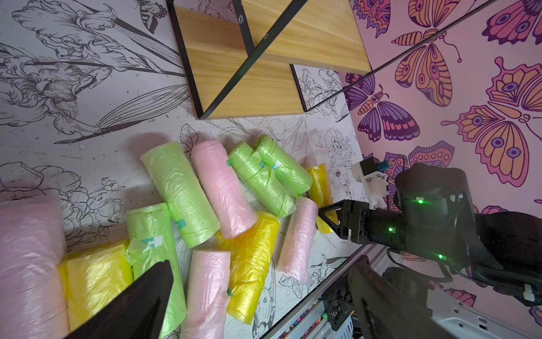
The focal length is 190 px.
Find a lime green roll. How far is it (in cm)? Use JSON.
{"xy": [294, 178], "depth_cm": 36.5}
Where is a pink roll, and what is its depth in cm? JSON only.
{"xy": [219, 180], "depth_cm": 27.6}
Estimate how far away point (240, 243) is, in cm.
28.7
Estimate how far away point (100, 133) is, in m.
0.243
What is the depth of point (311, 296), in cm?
38.7
